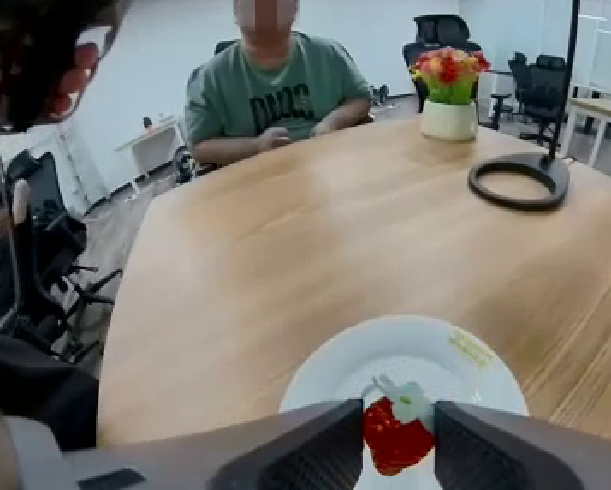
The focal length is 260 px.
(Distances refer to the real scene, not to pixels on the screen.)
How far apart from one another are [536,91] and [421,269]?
3375mm

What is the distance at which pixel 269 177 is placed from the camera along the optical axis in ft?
1.66

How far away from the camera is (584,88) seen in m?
2.24

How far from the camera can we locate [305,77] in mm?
818

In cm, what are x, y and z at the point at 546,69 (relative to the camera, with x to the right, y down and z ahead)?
(239.3, -212.6, 176.8)

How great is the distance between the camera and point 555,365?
0.349 feet

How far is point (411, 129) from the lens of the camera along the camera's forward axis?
23.06 inches

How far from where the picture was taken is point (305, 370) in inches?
6.54

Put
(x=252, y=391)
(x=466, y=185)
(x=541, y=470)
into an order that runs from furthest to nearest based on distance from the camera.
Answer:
(x=466, y=185) → (x=252, y=391) → (x=541, y=470)

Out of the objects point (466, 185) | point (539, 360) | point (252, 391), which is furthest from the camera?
point (466, 185)

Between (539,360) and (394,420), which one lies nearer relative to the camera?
(394,420)

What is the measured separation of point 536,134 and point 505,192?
298.0 centimetres

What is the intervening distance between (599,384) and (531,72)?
3.56 meters

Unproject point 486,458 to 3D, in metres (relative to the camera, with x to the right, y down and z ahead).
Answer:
(0.048, 0.063, 0.047)

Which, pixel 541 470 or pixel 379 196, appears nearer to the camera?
pixel 541 470

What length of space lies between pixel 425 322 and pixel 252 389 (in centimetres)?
13.4

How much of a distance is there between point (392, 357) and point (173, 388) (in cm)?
18.0

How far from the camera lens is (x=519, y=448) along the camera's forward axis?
3.9 cm

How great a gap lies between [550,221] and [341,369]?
290 millimetres

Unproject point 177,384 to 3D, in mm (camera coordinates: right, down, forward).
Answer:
(-113, 108, 202)

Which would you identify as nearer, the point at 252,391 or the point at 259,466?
the point at 259,466

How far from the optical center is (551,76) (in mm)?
1742

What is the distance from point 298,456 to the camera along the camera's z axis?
6.3 centimetres
